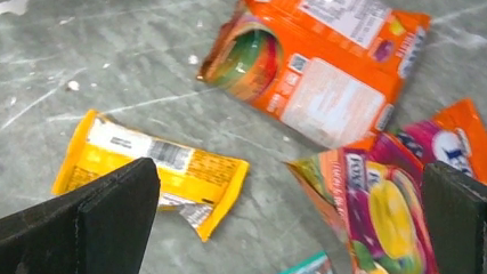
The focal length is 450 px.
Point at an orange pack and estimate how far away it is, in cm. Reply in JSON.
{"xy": [311, 49], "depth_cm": 33.6}
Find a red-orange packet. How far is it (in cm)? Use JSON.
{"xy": [364, 192], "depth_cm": 30.9}
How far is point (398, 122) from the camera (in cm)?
37.0
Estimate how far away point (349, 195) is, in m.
0.303
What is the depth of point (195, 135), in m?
0.354
